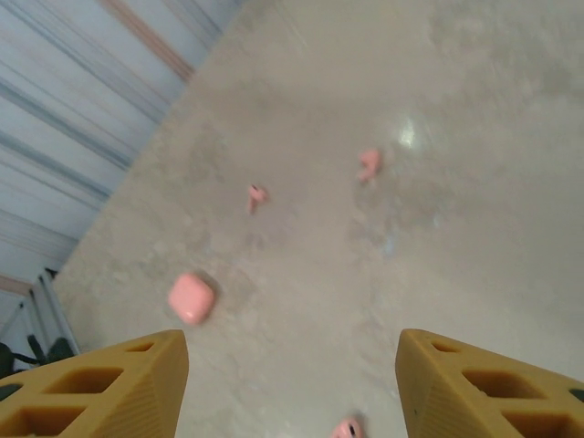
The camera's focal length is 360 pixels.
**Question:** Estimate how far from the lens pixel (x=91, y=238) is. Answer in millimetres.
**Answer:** approximately 626 mm

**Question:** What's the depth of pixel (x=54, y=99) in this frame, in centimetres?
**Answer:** approximately 61.4 cm

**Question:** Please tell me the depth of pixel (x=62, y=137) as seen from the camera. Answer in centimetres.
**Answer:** approximately 63.9 cm

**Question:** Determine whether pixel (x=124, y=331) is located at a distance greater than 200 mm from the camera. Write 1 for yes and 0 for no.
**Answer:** 1

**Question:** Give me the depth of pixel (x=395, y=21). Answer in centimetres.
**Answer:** approximately 41.8 cm

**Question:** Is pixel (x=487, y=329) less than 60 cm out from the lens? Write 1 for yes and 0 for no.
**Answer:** 1

